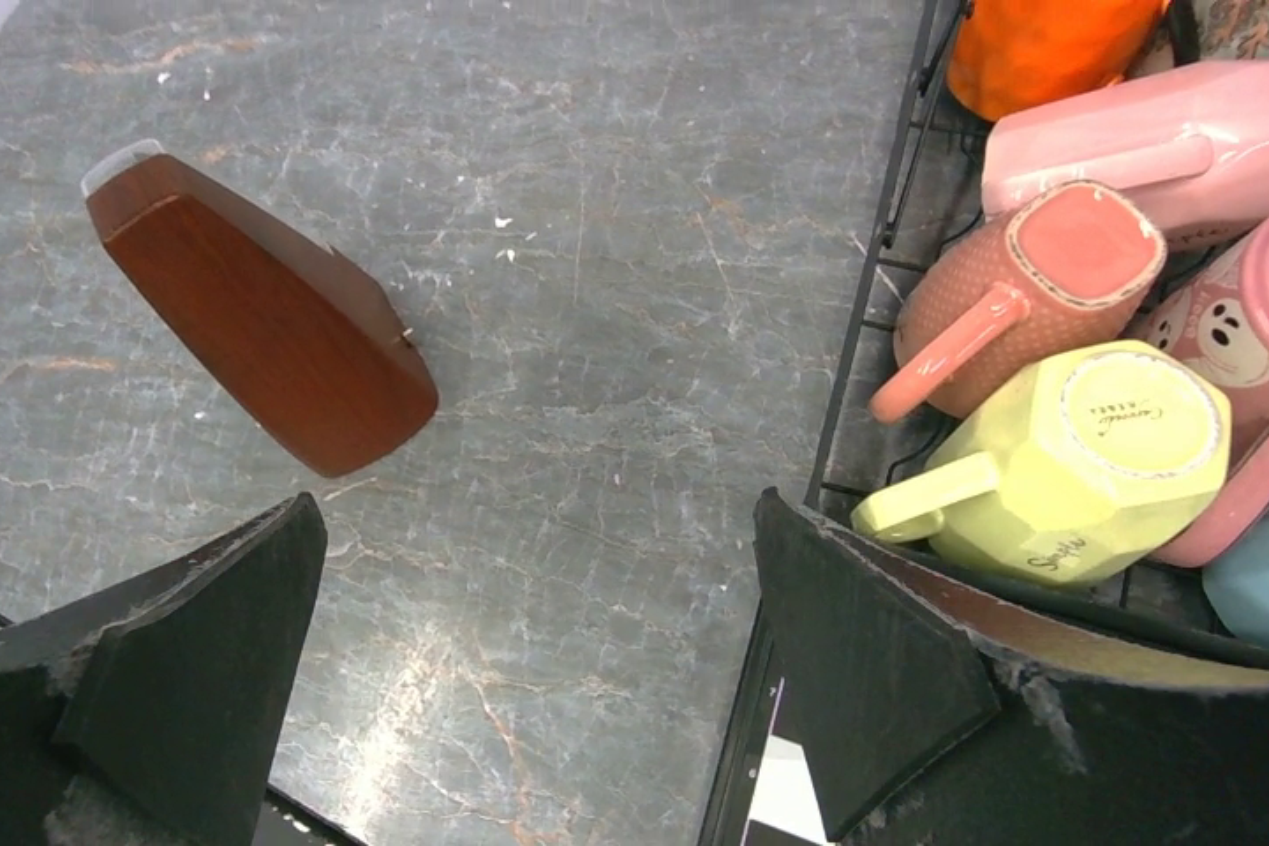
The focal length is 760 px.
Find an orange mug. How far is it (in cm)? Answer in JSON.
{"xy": [1028, 295], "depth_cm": 28.6}
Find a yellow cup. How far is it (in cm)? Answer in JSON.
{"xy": [1079, 467], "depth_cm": 25.2}
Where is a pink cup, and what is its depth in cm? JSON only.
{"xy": [1225, 321], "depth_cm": 26.9}
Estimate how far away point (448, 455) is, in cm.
44.1
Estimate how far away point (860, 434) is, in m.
0.40
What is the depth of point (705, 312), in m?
0.44
